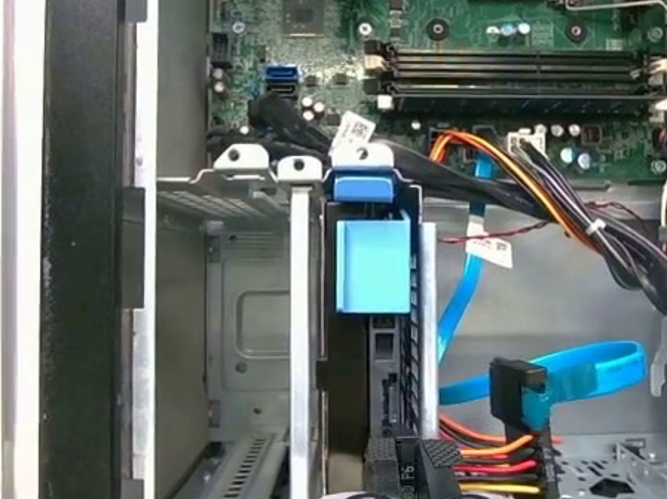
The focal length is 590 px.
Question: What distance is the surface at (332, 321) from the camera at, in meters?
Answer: 0.171 m

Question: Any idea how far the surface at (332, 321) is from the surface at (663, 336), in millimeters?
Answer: 173 mm

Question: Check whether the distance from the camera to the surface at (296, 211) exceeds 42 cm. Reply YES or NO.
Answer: NO

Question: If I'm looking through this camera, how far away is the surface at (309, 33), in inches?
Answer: 12.2 in

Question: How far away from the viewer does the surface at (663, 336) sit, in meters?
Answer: 0.257 m

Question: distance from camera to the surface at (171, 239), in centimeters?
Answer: 25.8 cm

